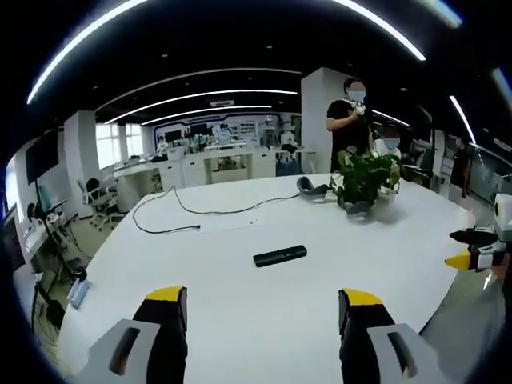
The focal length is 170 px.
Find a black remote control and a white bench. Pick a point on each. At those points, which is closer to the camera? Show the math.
Black remote control: pixel (281, 257), depth ≈ 44.8 cm
White bench: pixel (240, 312), depth ≈ 30.0 cm
Comparison: 30.0 < 44.8
Answer: white bench
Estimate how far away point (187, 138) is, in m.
3.74
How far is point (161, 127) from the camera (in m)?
3.96
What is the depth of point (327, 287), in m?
0.35
